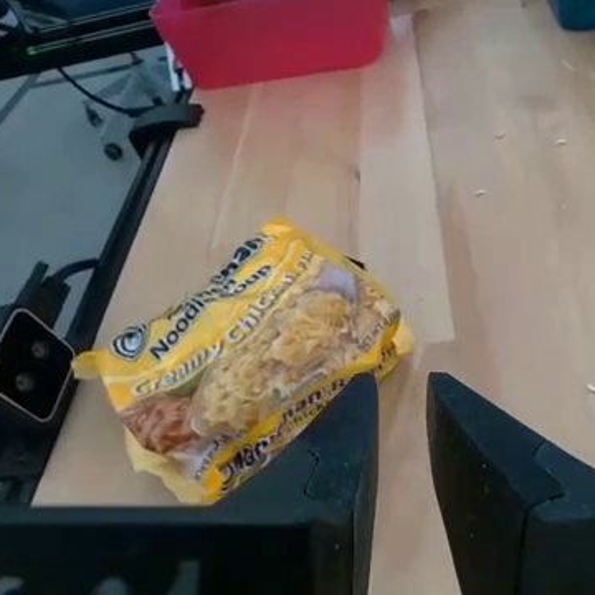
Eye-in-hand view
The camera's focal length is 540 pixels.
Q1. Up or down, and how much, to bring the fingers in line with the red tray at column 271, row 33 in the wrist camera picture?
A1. Move 11 cm up.

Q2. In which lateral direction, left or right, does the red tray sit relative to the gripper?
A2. For the red tray, it's left.

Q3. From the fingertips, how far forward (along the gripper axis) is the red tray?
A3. Close to 37 cm.

